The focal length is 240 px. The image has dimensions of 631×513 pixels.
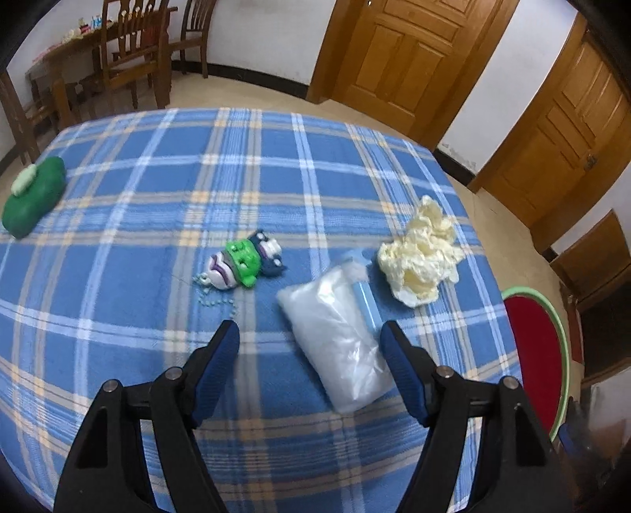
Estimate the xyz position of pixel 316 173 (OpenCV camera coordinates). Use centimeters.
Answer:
(0.3, -7.7, 20.3)

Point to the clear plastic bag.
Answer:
(339,336)

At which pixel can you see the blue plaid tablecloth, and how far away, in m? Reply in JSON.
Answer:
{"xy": [138, 205], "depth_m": 0.145}

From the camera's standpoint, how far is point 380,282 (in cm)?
15.9

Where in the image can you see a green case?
(33, 195)

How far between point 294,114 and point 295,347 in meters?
0.259

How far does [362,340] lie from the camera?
0.110 meters

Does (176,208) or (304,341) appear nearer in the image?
(304,341)

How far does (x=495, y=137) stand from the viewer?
1.086 m

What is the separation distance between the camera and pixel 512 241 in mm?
1320

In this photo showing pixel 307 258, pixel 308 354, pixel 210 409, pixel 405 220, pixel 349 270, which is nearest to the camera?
pixel 210 409

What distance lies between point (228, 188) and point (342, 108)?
1802 mm

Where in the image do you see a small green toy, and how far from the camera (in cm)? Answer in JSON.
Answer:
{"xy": [244, 264], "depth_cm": 12.6}

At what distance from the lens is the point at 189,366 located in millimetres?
76

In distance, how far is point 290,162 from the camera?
0.203m

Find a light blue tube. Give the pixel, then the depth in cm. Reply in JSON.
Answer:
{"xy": [364, 304], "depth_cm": 12.5}

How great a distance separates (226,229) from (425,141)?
66.62 inches

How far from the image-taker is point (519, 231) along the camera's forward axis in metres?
1.449

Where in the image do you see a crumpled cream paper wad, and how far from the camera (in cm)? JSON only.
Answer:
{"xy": [420, 261], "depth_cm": 13.1}

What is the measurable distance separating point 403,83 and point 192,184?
180.4 centimetres

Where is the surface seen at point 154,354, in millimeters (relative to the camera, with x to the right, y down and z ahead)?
(-84, 50, 103)

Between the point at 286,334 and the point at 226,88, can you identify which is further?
the point at 226,88

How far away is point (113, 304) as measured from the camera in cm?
10.7
